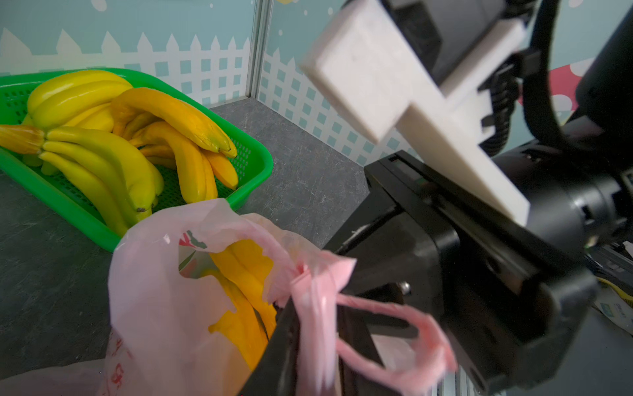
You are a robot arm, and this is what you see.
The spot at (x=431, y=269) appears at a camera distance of 86 mm.
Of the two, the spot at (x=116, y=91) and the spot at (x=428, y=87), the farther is the spot at (x=116, y=91).
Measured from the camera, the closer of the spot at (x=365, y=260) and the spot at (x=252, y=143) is the spot at (x=365, y=260).
